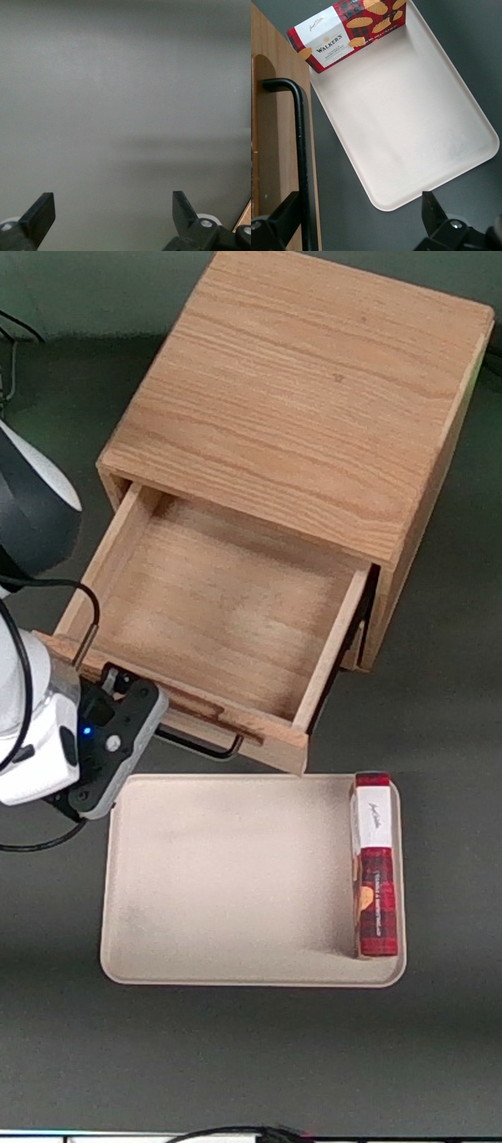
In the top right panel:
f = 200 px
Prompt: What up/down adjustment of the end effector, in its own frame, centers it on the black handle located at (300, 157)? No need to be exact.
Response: up: 3 centimetres

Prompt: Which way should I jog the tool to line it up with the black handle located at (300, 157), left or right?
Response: left

